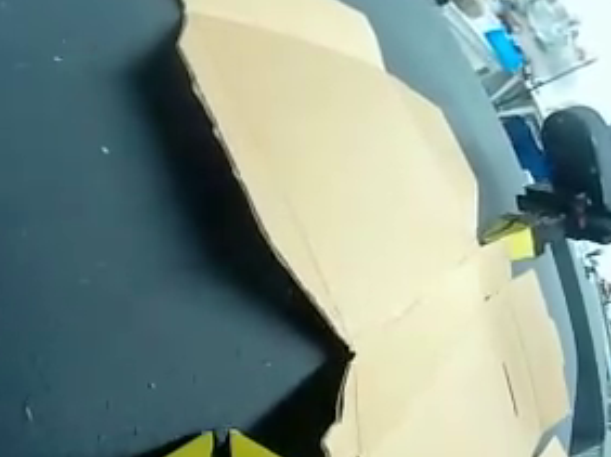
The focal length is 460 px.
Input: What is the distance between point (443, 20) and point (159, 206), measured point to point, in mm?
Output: About 761 millimetres, straight-line.
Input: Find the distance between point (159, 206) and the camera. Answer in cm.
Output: Roughly 11.6 centimetres from the viewpoint.
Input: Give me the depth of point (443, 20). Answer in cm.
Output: Depth: 72.0 centimetres.
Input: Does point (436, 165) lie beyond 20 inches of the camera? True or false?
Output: False.
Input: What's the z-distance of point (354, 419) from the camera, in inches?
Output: That's 5.6 inches.
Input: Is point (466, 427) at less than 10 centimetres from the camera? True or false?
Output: False.
